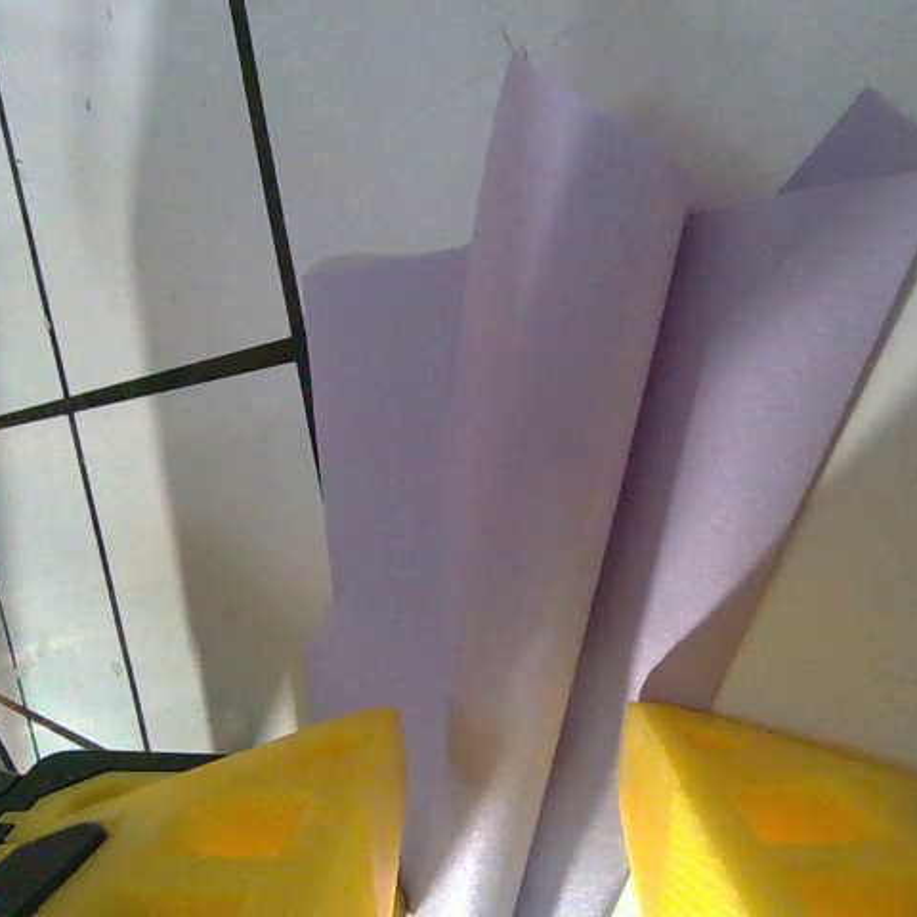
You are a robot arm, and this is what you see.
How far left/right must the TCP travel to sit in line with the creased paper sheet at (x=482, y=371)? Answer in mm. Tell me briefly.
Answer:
Around 4 mm to the left.
